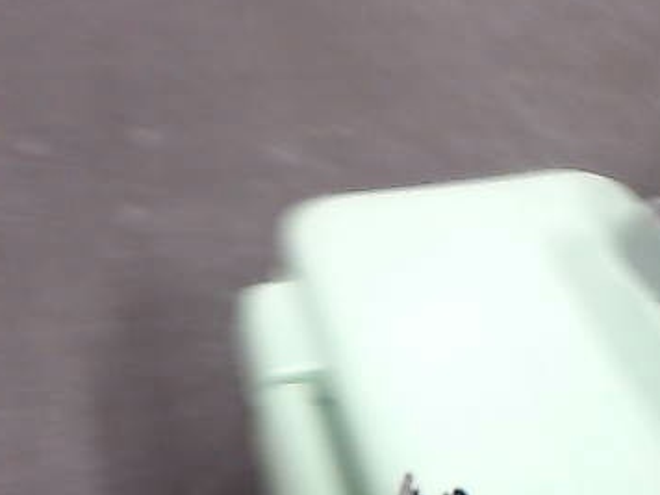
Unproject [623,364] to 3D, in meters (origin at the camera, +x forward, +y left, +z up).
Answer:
(0.298, -0.108, -0.043)

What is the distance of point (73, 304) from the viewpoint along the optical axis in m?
0.431

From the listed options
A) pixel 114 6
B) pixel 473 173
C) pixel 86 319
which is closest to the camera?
pixel 86 319

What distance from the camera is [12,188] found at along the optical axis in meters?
0.495

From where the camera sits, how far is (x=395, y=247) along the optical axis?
0.343 meters

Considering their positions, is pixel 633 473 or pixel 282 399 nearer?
pixel 633 473

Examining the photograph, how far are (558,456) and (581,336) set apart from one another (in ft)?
0.189

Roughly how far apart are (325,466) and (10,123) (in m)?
0.350

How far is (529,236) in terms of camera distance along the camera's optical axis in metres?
0.350

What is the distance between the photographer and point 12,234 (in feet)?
1.533

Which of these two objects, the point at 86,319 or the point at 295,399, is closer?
the point at 295,399

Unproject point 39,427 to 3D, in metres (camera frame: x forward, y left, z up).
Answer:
(0.377, 0.124, -0.078)

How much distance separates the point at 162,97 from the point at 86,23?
0.104 metres

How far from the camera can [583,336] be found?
1.011 feet

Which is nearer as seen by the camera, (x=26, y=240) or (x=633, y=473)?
(x=633, y=473)

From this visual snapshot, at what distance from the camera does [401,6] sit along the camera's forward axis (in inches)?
26.87

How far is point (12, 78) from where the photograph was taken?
57.4cm

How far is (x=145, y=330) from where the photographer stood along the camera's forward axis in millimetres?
420

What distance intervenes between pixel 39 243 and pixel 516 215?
252 millimetres

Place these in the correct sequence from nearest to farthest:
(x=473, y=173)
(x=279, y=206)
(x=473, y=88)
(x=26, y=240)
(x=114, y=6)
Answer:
(x=26, y=240), (x=279, y=206), (x=473, y=173), (x=473, y=88), (x=114, y=6)

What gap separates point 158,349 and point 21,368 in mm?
59

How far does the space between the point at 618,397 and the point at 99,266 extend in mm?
279

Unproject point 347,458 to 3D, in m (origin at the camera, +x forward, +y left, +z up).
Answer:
(0.282, -0.006, -0.072)
